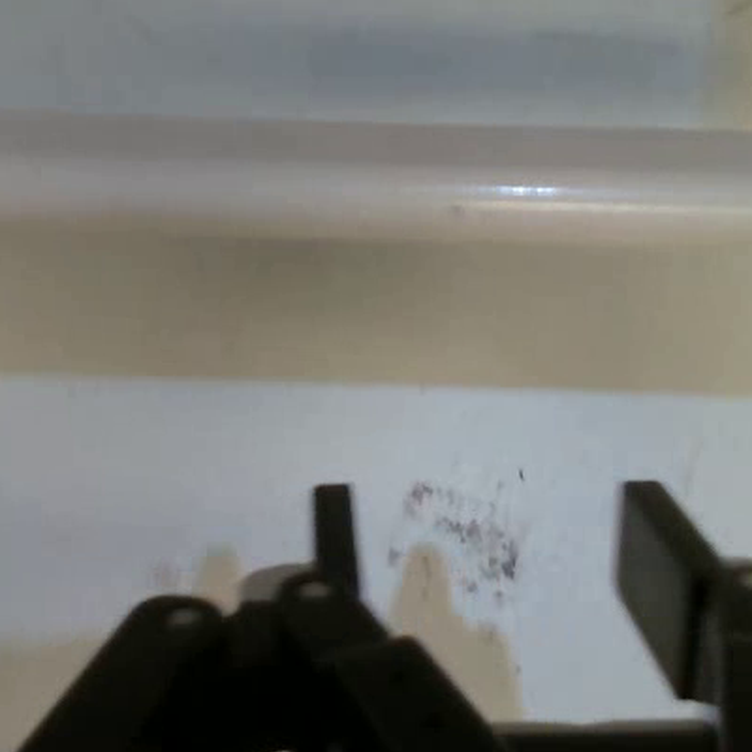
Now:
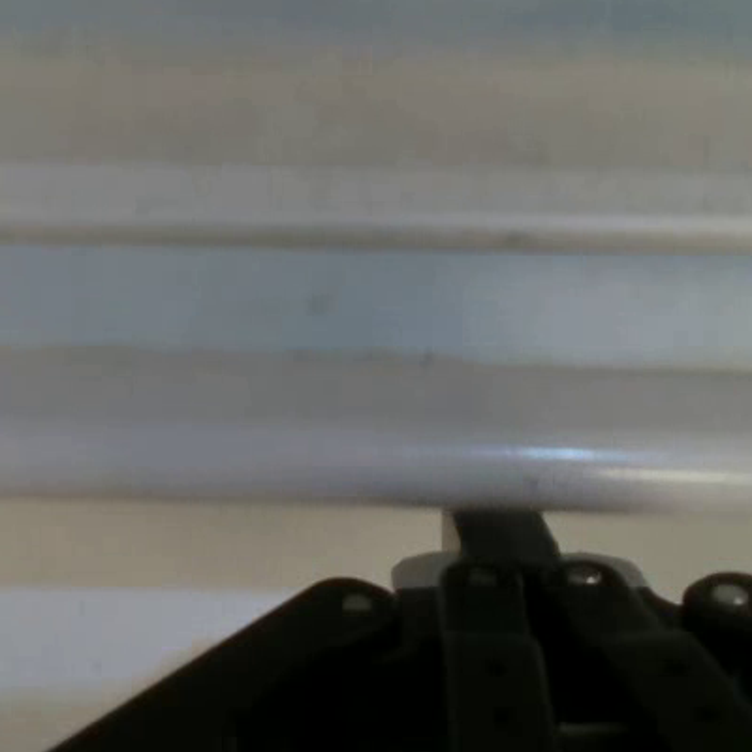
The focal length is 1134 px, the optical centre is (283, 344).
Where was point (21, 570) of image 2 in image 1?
[16, 361]
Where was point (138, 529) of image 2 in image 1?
[120, 327]
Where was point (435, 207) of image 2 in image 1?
out of view
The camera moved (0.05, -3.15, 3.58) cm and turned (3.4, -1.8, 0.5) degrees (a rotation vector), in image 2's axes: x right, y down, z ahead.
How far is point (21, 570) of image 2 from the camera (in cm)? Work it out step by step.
Same point in image 1: (16, 361)
Lens distortion: small
With the camera's turn undone = (16, 361) rotated by (-3.4, 1.8, -0.5) degrees = (53, 430)
Shift in y = 430 - 570 = -140 px
Pixels from centre = 430 - 344 = 86 px
Depth = (focal length * move down - pixels from centre * move ahead) / shift = (1134 * (-3.15) - 86 * 3.58) / (-140) = (-3572.1 - 307.88) / (-140) = -3879.98 / (-140) = 27.7 cm
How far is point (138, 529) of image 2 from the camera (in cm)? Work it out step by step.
Same point in image 1: (120, 327)
Lens distortion: small
With the camera's turn undone = (120, 327) rotated by (-3.4, 1.8, -0.5) degrees = (156, 396)
Shift in y = 396 - 529 = -133 px
Pixels from centre = 396 - 344 = 52 px
Depth = (focal length * move down - pixels from centre * move ahead) / shift = (1134 * (-3.15) - 52 * 3.58) / (-133) = (-3572.1 - 186.16) / (-133) = -3758.26 / (-133) = 28.3 cm
